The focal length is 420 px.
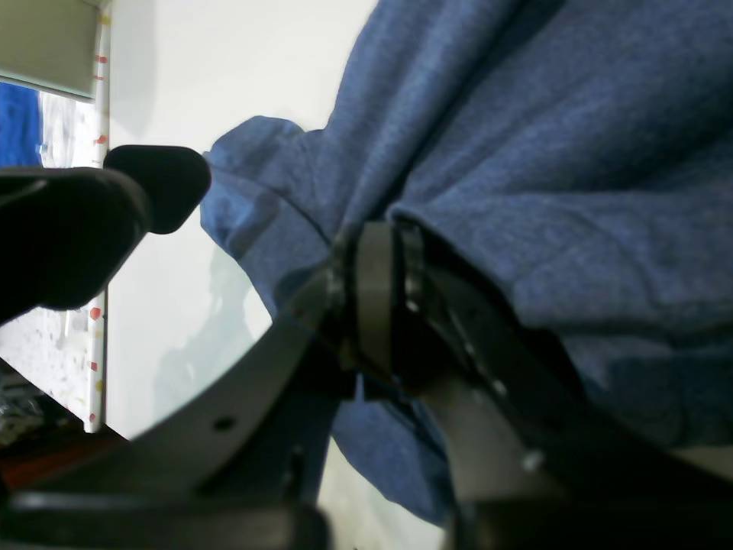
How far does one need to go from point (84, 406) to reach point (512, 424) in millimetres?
524

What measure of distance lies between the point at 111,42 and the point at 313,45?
31.7cm

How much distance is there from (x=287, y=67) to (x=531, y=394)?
0.246 m

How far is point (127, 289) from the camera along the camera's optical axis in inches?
16.59

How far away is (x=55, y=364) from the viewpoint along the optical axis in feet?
1.736

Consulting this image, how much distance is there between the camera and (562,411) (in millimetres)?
58

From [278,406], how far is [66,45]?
523 mm

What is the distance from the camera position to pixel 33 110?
599mm

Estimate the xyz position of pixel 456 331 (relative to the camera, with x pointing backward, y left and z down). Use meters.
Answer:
(-0.079, -0.017, 0.011)

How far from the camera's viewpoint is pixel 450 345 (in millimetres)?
77

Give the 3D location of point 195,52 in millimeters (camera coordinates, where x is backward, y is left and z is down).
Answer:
(-324, 126, -165)

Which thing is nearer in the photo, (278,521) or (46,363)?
(278,521)

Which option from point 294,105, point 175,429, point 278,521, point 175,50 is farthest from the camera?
point 175,50

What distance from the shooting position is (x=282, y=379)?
0.223 feet

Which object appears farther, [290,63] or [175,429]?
[290,63]

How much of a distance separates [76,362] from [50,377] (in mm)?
96

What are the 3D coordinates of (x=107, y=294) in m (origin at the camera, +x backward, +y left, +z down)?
(-0.460, 0.264, 0.020)

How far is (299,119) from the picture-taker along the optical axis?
0.783 ft

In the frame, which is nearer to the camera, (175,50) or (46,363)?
(175,50)

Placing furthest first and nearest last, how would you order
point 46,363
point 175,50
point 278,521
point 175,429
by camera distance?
point 46,363 > point 175,50 > point 175,429 > point 278,521

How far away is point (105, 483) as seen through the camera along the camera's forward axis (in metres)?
0.051

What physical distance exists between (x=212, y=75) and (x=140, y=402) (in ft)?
0.955

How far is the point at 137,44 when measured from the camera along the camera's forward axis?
394 millimetres
